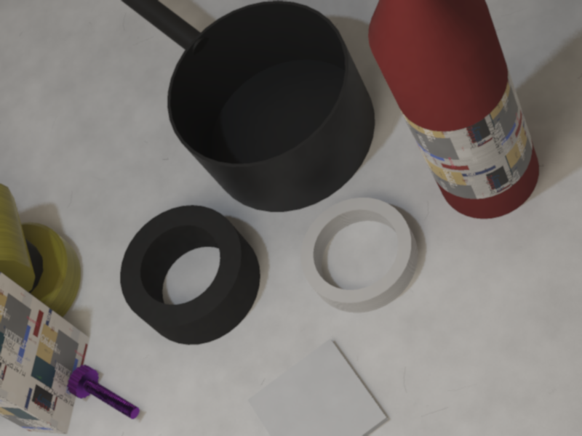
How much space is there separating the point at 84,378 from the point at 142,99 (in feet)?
0.993

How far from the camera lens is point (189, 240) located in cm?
111.9

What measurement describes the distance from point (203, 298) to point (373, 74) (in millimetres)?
275

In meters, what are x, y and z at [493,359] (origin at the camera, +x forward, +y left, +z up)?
(0.995, -0.165, -0.115)

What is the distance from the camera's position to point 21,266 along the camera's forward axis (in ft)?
3.490

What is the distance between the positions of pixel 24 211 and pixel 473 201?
1.520ft

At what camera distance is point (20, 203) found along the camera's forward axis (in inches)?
48.32

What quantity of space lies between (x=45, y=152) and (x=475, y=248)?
1.520ft

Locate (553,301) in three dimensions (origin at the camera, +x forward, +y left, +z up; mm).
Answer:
(1000, -214, -68)

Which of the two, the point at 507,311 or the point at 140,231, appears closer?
the point at 507,311

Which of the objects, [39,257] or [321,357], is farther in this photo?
[39,257]

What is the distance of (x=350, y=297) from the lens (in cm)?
103.5

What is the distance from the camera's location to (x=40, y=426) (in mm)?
1084

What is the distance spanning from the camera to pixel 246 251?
3.541 feet

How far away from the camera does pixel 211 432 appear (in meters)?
1.050

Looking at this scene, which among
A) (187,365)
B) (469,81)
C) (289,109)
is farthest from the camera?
(289,109)

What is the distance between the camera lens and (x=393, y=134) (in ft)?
3.670

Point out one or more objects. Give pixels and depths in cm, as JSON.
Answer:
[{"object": "bolt", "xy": [90, 384], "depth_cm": 108.7}]
